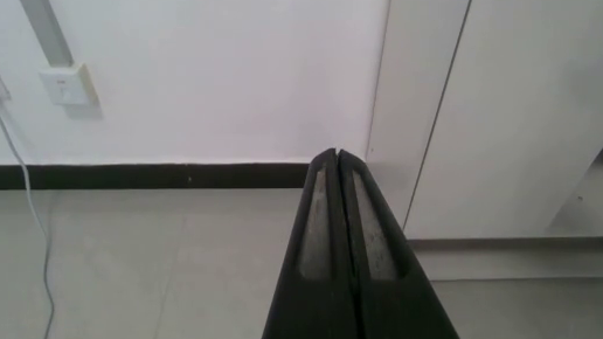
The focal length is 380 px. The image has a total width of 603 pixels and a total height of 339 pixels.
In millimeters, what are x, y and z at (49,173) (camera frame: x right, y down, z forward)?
(-477, 8, 723)

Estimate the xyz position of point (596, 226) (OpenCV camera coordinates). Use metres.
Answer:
(0.474, 0.091, 0.598)

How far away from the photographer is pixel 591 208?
0.621 m

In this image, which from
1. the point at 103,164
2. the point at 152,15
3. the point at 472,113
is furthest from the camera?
the point at 103,164

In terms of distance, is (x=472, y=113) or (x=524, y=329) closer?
(x=472, y=113)

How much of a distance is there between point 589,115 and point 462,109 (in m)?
0.159

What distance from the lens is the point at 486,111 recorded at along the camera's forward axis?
0.411 m

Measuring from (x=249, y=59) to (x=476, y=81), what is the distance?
0.358m

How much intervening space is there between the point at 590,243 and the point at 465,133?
0.489 metres

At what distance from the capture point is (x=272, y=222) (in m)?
0.722

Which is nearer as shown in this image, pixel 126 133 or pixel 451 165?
pixel 451 165

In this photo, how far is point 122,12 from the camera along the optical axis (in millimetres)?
565

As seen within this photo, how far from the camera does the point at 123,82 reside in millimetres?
628

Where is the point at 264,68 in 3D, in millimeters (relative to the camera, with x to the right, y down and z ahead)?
(-59, -164, 624)

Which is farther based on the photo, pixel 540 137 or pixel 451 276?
pixel 451 276

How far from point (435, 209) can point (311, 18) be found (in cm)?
33.5

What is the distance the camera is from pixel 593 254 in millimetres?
691

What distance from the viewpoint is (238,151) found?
719 mm

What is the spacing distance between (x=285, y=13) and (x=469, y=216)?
39.8cm

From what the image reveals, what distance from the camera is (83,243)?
2.238 feet

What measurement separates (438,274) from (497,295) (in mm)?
106

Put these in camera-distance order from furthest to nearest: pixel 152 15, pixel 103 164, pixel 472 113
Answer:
pixel 103 164 → pixel 152 15 → pixel 472 113

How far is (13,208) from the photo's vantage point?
2.387 feet
